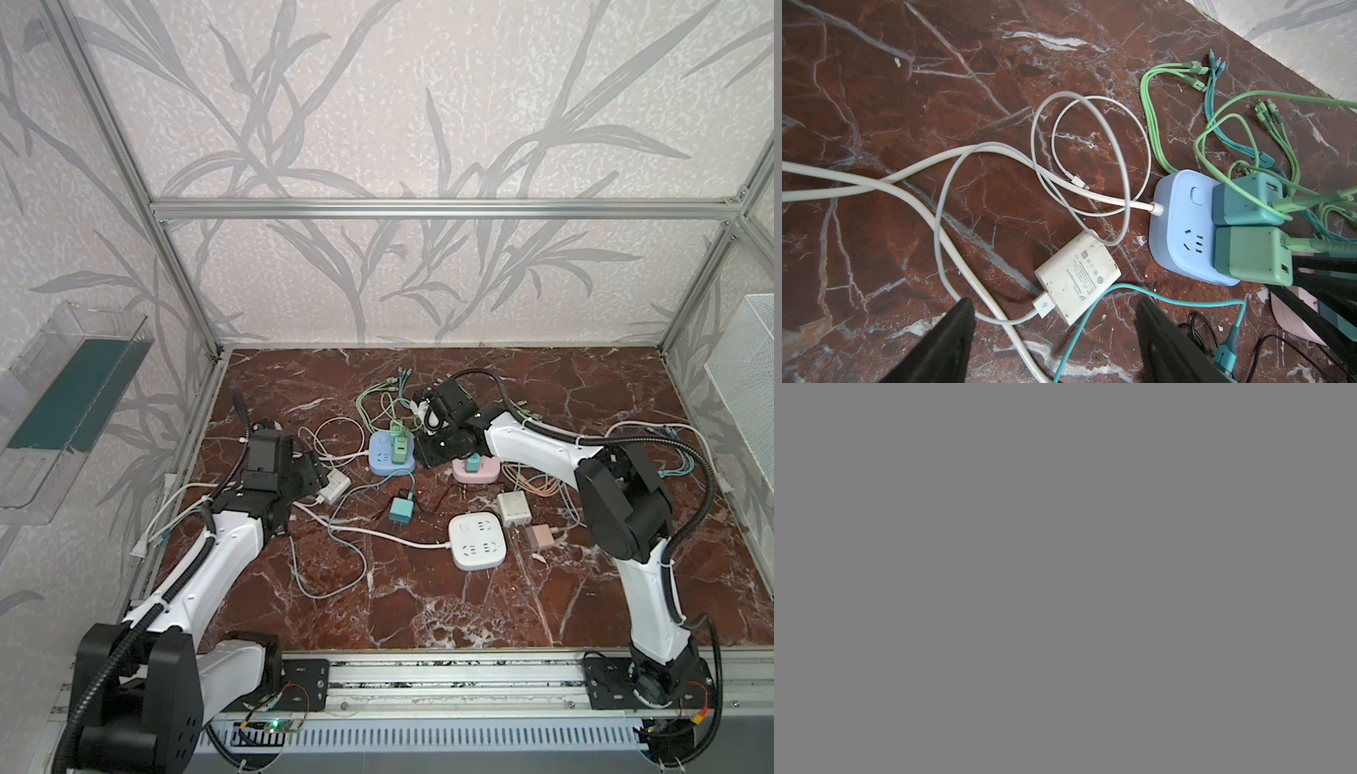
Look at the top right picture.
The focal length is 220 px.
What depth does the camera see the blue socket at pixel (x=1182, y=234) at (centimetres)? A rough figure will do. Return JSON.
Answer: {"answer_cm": 21}
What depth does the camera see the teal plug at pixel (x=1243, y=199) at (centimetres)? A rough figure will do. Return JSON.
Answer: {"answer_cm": 20}
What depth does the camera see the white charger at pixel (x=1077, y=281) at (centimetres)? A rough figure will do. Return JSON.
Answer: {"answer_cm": 18}
